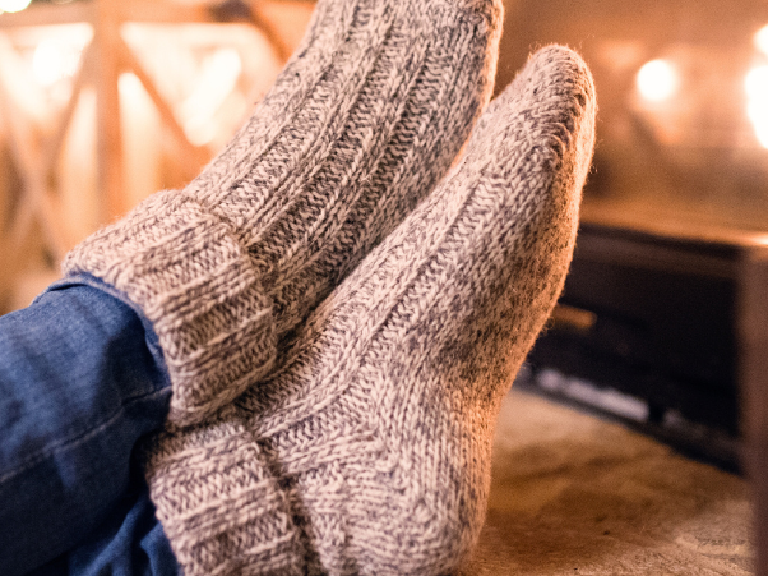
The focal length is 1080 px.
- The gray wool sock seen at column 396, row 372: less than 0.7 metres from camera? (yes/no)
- yes
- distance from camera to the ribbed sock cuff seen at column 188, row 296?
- ~0.497 metres
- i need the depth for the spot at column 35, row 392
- ~0.471 metres
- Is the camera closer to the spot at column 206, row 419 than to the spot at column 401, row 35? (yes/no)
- yes
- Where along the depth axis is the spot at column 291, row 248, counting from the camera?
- ~0.560 metres
